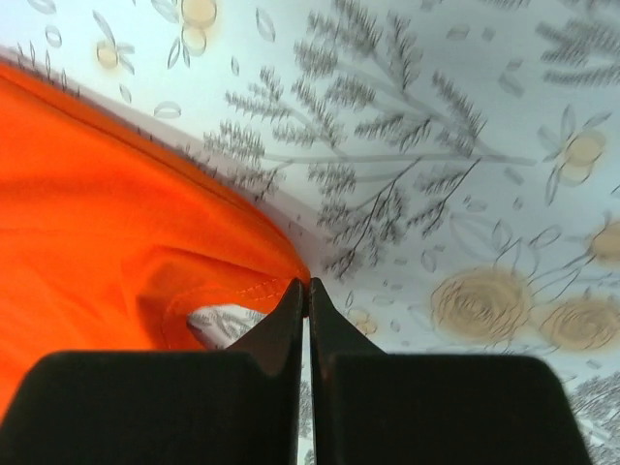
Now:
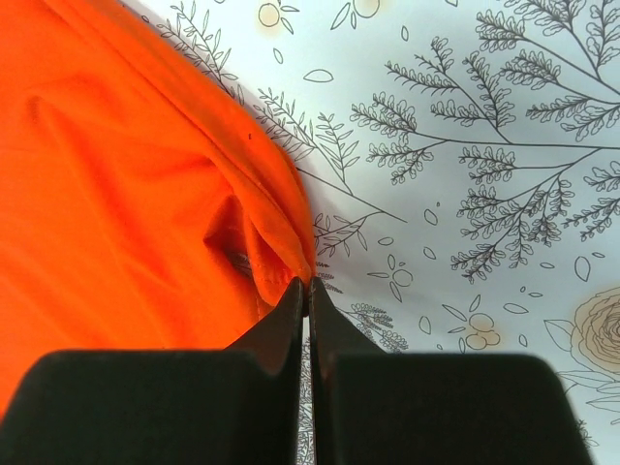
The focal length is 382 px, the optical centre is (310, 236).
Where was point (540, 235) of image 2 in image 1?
[389, 237]
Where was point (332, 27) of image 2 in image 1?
[168, 66]
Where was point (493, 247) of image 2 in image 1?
[353, 250]
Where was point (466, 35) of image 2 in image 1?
[288, 67]
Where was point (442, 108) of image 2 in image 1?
[282, 133]
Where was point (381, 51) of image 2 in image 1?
[217, 86]
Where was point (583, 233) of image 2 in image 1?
[423, 232]
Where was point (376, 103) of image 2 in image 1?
[224, 130]
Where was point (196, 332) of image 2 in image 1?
hidden
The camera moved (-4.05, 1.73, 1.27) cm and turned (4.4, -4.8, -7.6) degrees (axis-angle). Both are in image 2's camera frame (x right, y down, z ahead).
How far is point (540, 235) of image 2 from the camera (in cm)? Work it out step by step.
Same point in image 1: (389, 237)
Lens distortion: small
With the camera's turn undone = (389, 237) rotated by (-4.4, 4.8, 7.6) degrees = (421, 280)
Disparity in x = 421 - 540 = -119 px
Pixels from centre = 421 - 310 = 111 px
Depth = (focal length * move right - pixels from centre * move ahead) / disparity = (382 * (-4.05) - 111 * 1.27) / (-119) = (-1547.1 - 140.97) / (-119) = -1688.07 / (-119) = 14.2 cm
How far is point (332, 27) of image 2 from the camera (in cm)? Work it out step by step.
Same point in image 1: (168, 66)
Lens distortion: small
With the camera's turn undone = (168, 66) rotated by (-4.4, 4.8, 7.6) degrees = (227, 90)
Disparity in x = 227 - 332 = -105 px
Pixels from centre = 227 - 310 = -83 px
Depth = (focal length * move right - pixels from centre * move ahead) / disparity = (382 * (-4.05) - (-83) * 1.27) / (-105) = (-1547.1 - (-105.41)) / (-105) = -1441.69 / (-105) = 13.7 cm
